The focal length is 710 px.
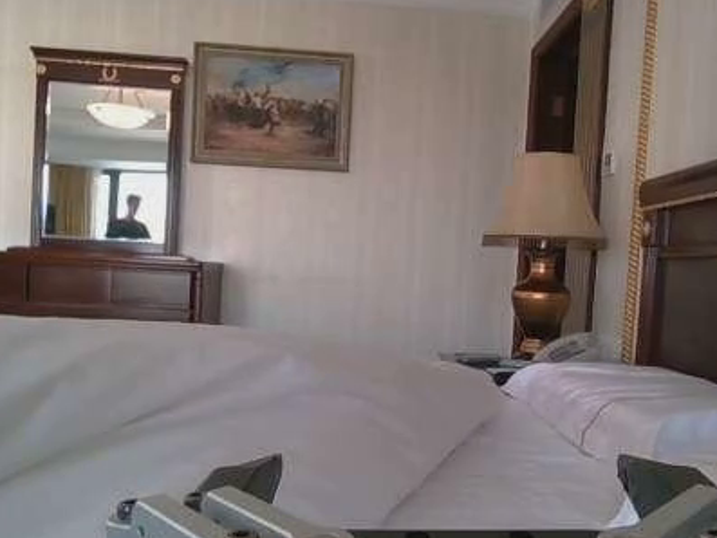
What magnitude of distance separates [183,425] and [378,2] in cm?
346.5

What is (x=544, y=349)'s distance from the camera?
2.184 m

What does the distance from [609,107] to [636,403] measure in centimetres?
155.8

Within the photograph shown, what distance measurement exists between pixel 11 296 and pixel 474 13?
2618 mm

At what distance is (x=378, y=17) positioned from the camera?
3712mm

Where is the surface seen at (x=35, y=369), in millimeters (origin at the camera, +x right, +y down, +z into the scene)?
(-240, 75, 543)

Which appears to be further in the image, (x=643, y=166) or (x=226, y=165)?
(x=226, y=165)

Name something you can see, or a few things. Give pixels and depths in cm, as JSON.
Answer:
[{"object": "pillow", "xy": [679, 407], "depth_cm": 116.5}]

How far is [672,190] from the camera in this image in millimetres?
1789

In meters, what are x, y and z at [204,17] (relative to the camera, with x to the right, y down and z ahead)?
(-0.766, -1.267, 3.705)

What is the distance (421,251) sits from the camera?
146.00 inches

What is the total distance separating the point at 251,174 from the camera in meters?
3.708

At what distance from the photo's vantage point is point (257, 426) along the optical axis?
0.643 m

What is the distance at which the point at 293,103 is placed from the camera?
3.700 meters

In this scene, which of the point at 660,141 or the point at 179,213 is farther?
the point at 179,213

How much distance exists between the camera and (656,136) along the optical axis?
207.3 cm

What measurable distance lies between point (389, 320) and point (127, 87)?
1752 millimetres

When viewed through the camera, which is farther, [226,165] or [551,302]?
[226,165]
